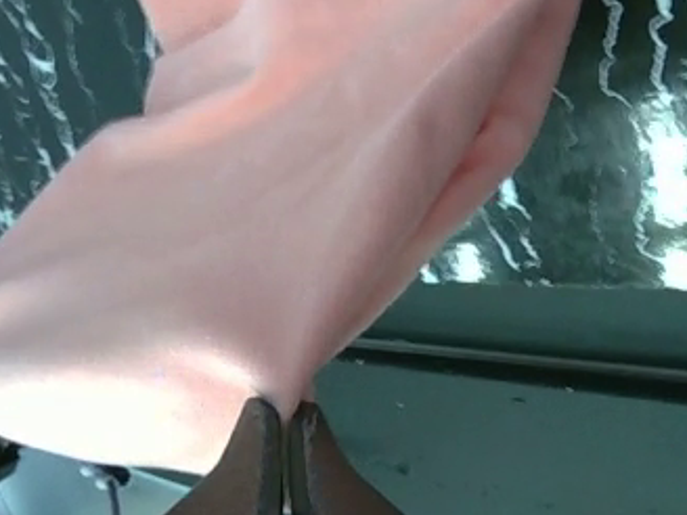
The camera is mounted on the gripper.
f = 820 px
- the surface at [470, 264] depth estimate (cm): 33.1
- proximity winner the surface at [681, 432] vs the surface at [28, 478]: surface at [681, 432]
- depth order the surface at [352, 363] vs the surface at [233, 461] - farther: surface at [352, 363]
